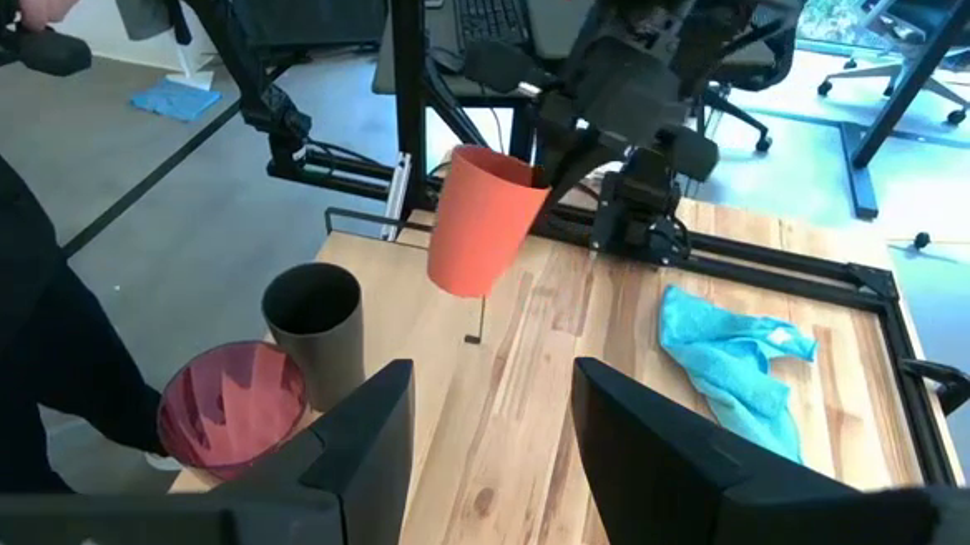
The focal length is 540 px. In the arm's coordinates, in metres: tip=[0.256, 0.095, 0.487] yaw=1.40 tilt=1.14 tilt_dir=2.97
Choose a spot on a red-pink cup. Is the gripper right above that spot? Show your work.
Red-pink cup: pixel (231, 406)
Spot straight below the gripper: below the picture
Gap right in the picture: about -0.148 m
Gap up in the picture: about 0.127 m
Picture right, in the arm's axes = (cos(yaw), sin(yaw)) = (cos(1.40), sin(1.40)) = (0.170, 0.985)
Picture up, in the arm's axes = (-sin(yaw), cos(yaw)) = (-0.985, 0.170)
Move = gap right * picture right + gap up * picture up = -0.148 * (0.170, 0.985) + 0.127 * (-0.985, 0.170) = (-0.150, -0.124) m
Target = tip + move = (0.256, 0.095) + (-0.150, -0.124) = (0.106, -0.029) m
Length of the move = sqrt((-0.150)^2 + (-0.124)^2) = 0.195 m
Lined up (within 0.02 m)? 0.195 >= 0.02, so no
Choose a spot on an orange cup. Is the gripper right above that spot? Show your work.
Orange cup: pixel (480, 223)
Spot straight below the gripper: below the picture
Gap right in the picture: about 0.014 m
Gap up in the picture: about 0.243 m
Picture right, in the arm's axes = (cos(yaw), sin(yaw)) = (cos(1.40), sin(1.40)) = (0.170, 0.985)
Picture up, in the arm's axes = (-sin(yaw), cos(yaw)) = (-0.985, 0.170)
Move = gap right * picture right + gap up * picture up = 0.014 * (0.170, 0.985) + 0.243 * (-0.985, 0.170) = (-0.237, 0.055) m
Target = tip + move = (0.256, 0.095) + (-0.237, 0.055) = (0.019, 0.150) m
Length of the move = sqrt((-0.237)^2 + 0.055^2) = 0.243 m
Lined up (within 0.02 m)? 0.243 >= 0.02, so no
